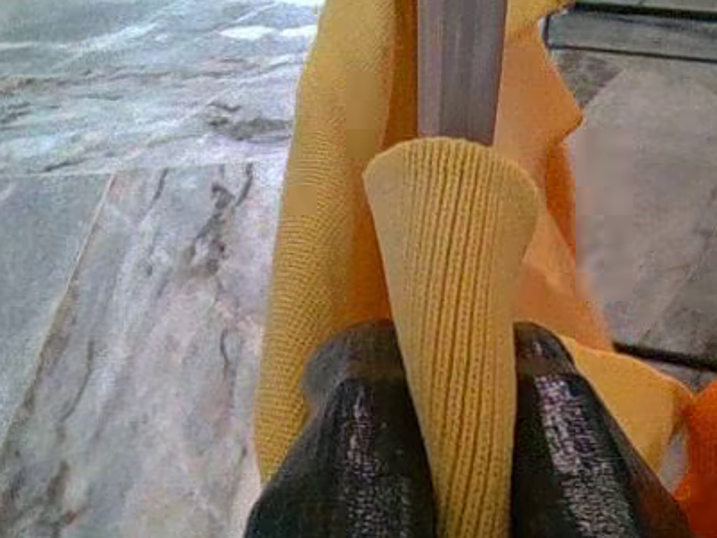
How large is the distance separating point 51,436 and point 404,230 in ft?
3.055

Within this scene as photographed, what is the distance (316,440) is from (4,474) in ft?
3.082

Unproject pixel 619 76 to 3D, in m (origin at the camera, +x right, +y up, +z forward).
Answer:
(0.440, 0.323, 1.211)

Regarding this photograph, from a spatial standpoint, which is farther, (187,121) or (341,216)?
(187,121)

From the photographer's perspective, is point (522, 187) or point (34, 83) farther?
point (34, 83)

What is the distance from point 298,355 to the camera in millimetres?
97

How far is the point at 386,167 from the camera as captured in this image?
8.1cm

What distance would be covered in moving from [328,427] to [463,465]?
0.012 m

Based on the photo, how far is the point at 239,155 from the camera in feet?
3.933

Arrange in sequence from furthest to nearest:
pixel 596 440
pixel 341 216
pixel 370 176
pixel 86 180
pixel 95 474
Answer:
1. pixel 86 180
2. pixel 95 474
3. pixel 341 216
4. pixel 370 176
5. pixel 596 440

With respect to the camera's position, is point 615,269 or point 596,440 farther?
point 615,269

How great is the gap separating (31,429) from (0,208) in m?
0.431

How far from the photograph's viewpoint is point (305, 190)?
11.2cm

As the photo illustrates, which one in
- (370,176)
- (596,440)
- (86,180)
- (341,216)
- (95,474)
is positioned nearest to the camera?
(596,440)

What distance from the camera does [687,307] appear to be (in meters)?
0.898

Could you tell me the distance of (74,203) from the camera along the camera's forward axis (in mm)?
1171

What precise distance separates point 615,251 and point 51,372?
30.36 inches

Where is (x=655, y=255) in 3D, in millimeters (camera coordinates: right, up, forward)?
(404, 18, 959)

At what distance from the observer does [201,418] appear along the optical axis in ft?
2.913

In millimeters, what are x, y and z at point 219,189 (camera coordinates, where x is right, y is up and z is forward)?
(-214, 122, 1150)

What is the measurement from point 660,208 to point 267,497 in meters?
1.054

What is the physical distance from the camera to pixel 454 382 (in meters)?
0.064

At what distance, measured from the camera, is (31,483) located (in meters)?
0.859
